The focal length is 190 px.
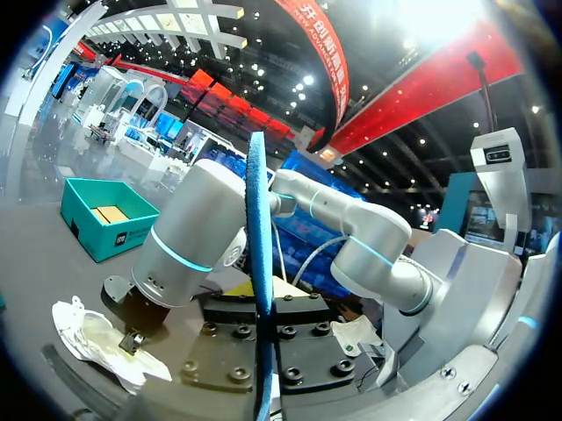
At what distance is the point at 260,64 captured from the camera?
4.689 m

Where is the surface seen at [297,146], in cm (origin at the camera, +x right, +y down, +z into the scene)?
(89.2, -251.4, 699.9)

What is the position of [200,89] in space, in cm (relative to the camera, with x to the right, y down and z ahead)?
(-294.1, -481.4, 584.1)

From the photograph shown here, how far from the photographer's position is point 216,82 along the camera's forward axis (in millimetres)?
6039

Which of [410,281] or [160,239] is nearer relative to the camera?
[160,239]

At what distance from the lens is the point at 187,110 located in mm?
5988

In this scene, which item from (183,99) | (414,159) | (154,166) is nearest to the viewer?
(154,166)

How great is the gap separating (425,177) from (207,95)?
9178 mm

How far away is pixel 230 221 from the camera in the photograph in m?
0.201

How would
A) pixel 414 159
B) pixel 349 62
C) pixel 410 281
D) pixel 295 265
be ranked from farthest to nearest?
pixel 414 159 → pixel 349 62 → pixel 295 265 → pixel 410 281

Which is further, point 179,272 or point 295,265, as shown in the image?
point 295,265

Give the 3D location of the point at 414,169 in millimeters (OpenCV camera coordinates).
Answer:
(5298, -1525, 5493)

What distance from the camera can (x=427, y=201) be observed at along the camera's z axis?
19.102ft

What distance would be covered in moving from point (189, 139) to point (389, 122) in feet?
21.773

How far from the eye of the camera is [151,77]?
12.334 feet

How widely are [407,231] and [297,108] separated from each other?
6982 mm

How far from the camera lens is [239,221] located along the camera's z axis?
211mm

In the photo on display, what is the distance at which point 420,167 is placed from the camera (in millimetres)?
5157

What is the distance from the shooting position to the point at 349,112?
5041mm

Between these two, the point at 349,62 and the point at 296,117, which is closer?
the point at 349,62

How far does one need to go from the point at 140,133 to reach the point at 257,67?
4287mm

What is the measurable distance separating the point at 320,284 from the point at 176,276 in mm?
2656

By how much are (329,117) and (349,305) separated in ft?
16.924
